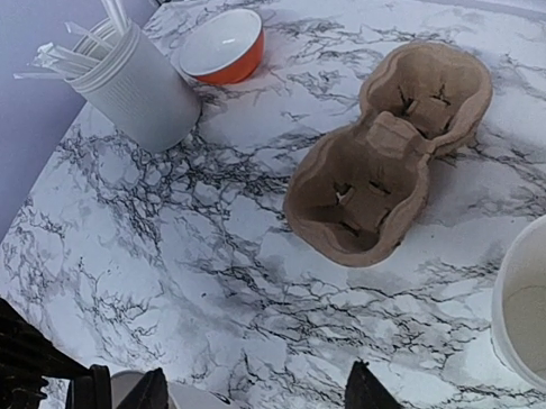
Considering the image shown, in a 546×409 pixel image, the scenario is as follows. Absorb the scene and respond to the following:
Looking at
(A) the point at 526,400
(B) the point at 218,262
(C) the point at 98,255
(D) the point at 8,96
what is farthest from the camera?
(D) the point at 8,96

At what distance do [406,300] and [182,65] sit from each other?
373 millimetres

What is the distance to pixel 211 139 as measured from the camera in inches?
17.96

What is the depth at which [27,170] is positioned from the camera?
62.7 cm

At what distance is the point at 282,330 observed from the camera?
12.63 inches

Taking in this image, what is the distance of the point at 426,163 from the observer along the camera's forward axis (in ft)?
0.897

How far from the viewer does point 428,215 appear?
31.3 centimetres

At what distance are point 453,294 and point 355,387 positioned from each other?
0.226 metres

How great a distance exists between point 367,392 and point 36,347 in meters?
0.187

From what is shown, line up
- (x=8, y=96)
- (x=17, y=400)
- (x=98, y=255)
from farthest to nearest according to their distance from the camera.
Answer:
(x=8, y=96) → (x=98, y=255) → (x=17, y=400)

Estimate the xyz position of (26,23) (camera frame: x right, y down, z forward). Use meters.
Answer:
(-0.434, -0.320, 0.537)

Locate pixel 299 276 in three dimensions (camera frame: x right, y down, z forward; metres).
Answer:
(0.023, 0.064, 0.337)

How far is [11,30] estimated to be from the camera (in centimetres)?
52.0

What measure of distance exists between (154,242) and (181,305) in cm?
8.8

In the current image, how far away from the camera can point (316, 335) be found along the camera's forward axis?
0.308 m

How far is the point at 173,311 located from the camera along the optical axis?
0.372 metres

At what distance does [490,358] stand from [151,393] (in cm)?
26.1

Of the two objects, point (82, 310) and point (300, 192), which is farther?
point (82, 310)

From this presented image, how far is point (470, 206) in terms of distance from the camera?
30.0 centimetres

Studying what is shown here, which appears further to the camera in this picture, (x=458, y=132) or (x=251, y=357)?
(x=251, y=357)

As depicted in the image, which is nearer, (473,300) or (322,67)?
(473,300)

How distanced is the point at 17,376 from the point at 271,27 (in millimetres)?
520

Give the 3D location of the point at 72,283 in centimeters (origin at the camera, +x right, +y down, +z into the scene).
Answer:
(-25.9, 10.5, 45.2)
